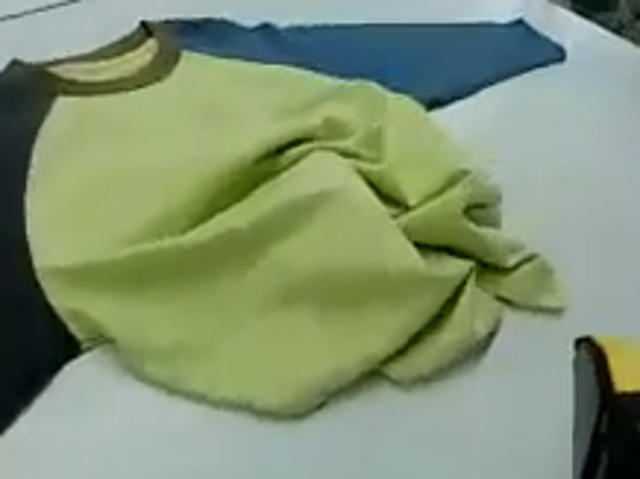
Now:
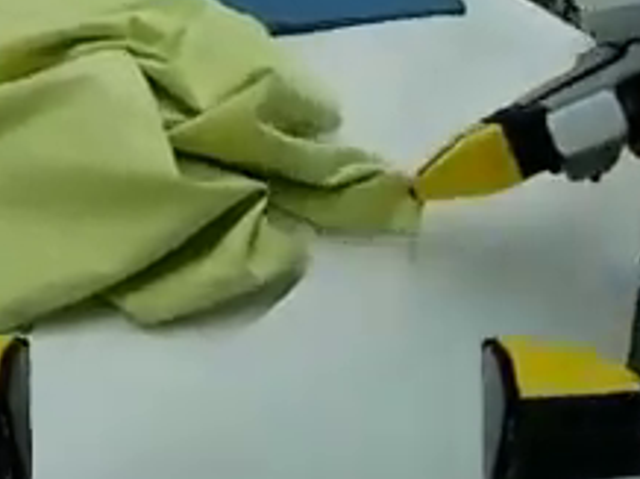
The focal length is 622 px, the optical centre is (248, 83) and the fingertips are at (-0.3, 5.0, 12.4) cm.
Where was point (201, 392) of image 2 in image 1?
[446, 437]
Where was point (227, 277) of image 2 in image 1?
[459, 338]
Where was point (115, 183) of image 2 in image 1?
[377, 279]
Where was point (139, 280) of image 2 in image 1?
[401, 352]
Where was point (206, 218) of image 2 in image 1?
[445, 297]
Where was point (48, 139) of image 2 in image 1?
[311, 249]
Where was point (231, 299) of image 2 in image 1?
[461, 355]
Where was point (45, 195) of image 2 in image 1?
[317, 295]
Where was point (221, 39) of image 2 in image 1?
[410, 134]
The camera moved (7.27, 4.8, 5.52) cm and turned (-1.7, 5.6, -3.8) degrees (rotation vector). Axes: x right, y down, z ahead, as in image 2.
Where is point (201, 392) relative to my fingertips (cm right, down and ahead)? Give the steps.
In image 1: (446, 437)
Lens distortion: too large to triangulate
Estimated depth ≈ 18.3 cm
Right of the camera ≈ -1.5 cm
Down from the camera ≈ 10.0 cm
Offset = (right, down, depth) - fingertips = (-1.5, 10.0, 18.3) - (-0.3, 5.0, 12.4) = (-1.2, 5.0, 5.9) cm
Would the fingertips close on that exact spot? no
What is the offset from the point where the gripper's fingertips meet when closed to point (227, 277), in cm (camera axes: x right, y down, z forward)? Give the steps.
In image 1: (459, 338)
Lens distortion: too large to triangulate
Estimated depth ≈ 21.7 cm
Right of the camera ≈ -0.8 cm
Down from the camera ≈ 7.0 cm
Offset = (right, down, depth) - fingertips = (-0.8, 7.0, 21.7) - (-0.3, 5.0, 12.4) = (-0.5, 2.0, 9.3) cm
Would the fingertips close on that exact spot? no
